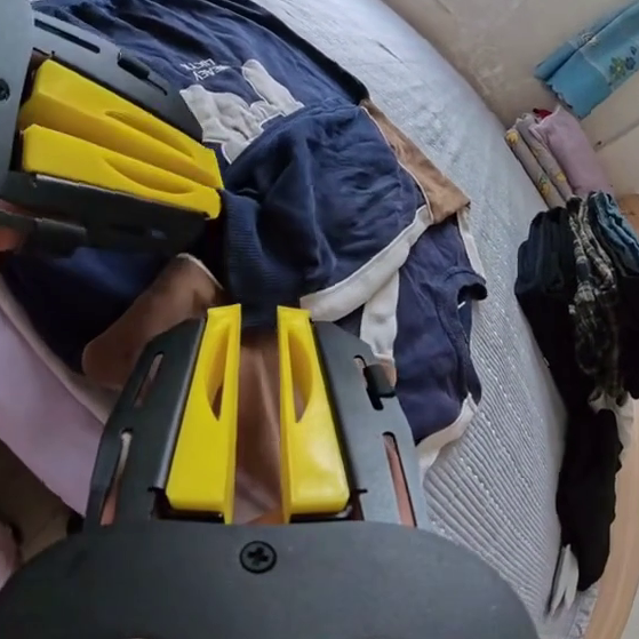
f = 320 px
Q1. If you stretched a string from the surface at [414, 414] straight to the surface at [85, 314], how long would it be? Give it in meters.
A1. 0.232

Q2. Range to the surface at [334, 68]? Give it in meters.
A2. 0.379

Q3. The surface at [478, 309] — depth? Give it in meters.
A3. 0.398

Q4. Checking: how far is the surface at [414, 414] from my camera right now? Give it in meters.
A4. 0.242

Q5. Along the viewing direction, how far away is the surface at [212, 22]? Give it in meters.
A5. 0.263

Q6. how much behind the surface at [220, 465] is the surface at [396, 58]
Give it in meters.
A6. 0.623

